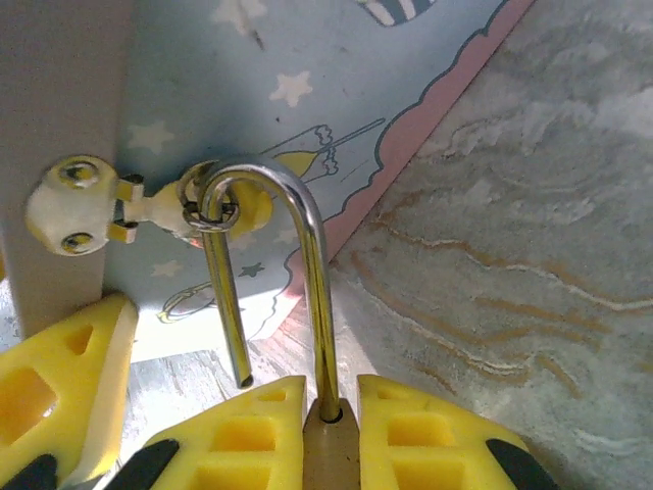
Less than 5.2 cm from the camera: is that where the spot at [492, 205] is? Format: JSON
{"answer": false}
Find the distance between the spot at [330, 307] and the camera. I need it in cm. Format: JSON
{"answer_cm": 6.9}
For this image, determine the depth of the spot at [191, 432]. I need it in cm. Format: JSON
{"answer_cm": 6.7}
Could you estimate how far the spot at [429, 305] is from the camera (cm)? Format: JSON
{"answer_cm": 8.8}
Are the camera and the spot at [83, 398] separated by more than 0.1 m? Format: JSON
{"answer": false}
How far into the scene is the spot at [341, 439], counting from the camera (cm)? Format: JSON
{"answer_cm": 7.4}
